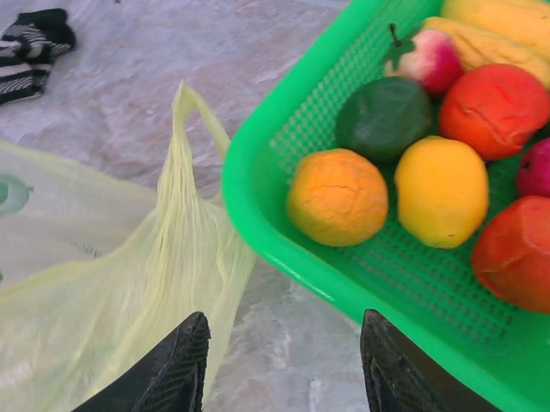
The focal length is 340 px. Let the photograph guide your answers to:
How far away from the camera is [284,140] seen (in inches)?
9.35

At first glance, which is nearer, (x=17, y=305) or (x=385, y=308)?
(x=385, y=308)

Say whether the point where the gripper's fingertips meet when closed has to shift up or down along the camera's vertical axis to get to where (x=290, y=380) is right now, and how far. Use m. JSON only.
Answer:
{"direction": "down", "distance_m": 0.093}

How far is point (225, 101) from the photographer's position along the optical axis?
13.95 inches

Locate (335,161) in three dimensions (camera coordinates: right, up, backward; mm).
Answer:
(39, 30, -229)

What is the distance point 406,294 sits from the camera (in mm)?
259

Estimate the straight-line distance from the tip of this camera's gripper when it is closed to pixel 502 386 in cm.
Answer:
12.7

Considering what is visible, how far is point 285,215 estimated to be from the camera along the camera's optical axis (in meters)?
0.257

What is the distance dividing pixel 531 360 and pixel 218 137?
29.9cm

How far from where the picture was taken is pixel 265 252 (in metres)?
0.187

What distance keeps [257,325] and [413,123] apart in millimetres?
196

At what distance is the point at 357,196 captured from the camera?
22.1 cm

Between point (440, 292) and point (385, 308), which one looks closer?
point (385, 308)

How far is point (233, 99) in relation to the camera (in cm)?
35.5

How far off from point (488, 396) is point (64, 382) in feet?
0.866

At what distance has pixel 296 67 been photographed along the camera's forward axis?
0.764 ft

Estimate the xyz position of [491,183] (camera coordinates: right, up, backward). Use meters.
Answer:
(0.181, 0.020, -0.283)

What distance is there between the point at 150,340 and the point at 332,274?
0.148 metres

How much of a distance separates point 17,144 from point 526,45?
50.6 cm

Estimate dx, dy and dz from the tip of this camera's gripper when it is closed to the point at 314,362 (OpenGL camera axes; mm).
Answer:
(24, -81, -153)

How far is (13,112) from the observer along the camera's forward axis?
0.381 m

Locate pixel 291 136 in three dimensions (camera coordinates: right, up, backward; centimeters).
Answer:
(1.0, 5.0, -24.4)

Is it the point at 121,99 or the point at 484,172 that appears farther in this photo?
the point at 121,99

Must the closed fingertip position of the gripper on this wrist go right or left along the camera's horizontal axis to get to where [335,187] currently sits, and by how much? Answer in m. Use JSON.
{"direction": "right", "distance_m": 0.036}

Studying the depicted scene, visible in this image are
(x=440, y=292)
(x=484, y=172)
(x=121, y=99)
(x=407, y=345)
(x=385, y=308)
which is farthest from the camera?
(x=121, y=99)

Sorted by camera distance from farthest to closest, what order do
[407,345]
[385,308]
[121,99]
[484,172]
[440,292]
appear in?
[121,99]
[440,292]
[484,172]
[385,308]
[407,345]
